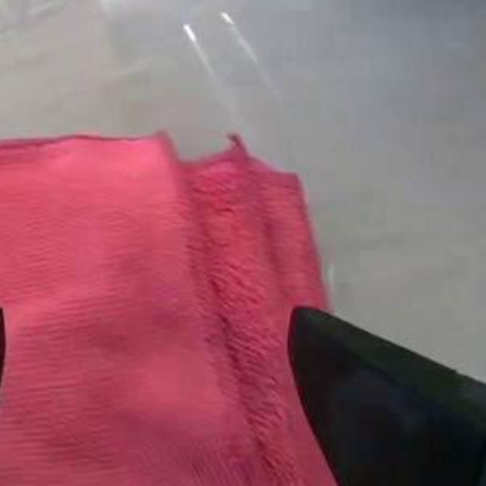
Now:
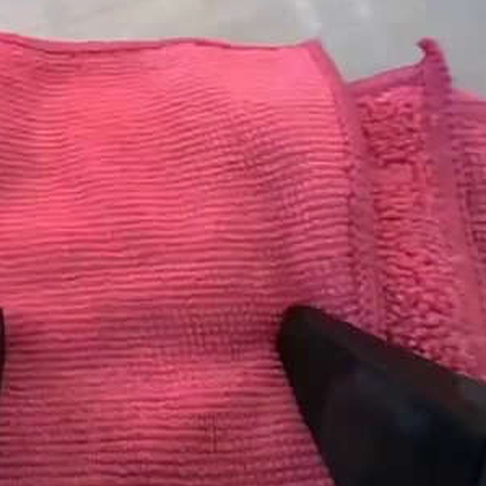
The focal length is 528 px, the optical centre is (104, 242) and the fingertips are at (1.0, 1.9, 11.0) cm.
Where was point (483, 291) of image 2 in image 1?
[278, 288]
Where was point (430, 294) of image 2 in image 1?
[247, 291]
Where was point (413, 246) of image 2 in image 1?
[235, 262]
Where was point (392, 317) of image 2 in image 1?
[227, 308]
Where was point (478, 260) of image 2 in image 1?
[274, 270]
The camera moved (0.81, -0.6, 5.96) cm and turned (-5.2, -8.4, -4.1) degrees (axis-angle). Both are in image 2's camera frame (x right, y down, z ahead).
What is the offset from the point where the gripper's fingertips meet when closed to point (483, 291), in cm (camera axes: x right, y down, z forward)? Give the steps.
Match in image 1: (278, 288)
Lens distortion: small
With the camera's turn undone = (278, 288) rotated by (5.2, 8.4, 4.1) degrees = (365, 257)
Shift in x = 365 − 483 = -118 px
Pixels from centre = 365 − 104 = 261 px
Depth = (focal length × move right − pixels from centre × move ahead) / shift = (528 × 0.81 − 261 × 5.96) / (-118) = (427.68 − 1555.56) / (-118) = -1127.88 / (-118) = 9.6 cm
Right of the camera = (x − centre x) × depth / focal length = (483 − 104) × 9.6 / 528 = 6.9 cm
Down from the camera = (y − centre y) × depth / focal length = (291 − 242) × 9.6 / 528 = 0.9 cm
Offset = (right, down, depth) − fingertips = (6.9, 0.9, 9.6) − (1.0, 1.9, 11.0) = (5.9, -1.0, -1.4) cm
If I closed now, would that point be between the fingertips? no
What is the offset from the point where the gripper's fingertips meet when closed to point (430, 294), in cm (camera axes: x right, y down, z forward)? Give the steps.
Match in image 1: (247, 291)
Lens distortion: small
With the camera's turn undone = (247, 291) rotated by (5.2, 8.4, 4.1) degrees = (331, 258)
Shift in x = 331 − 430 = -99 px
Pixels from centre = 331 − 104 = 227 px
Depth = (focal length × move right − pixels from centre × move ahead) / shift = (528 × 0.81 − 227 × 5.96) / (-99) = (427.68 − 1352.92) / (-99) = -925.24 / (-99) = 9.3 cm
Right of the camera = (x − centre x) × depth / focal length = (430 − 104) × 9.3 / 528 = 5.7 cm
Down from the camera = (y − centre y) × depth / focal length = (294 − 242) × 9.3 / 528 = 0.9 cm
Offset = (right, down, depth) − fingertips = (5.7, 0.9, 9.3) − (1.0, 1.9, 11.0) = (4.7, -1.0, -1.7) cm
If I closed now, would that point be between the fingertips? maybe
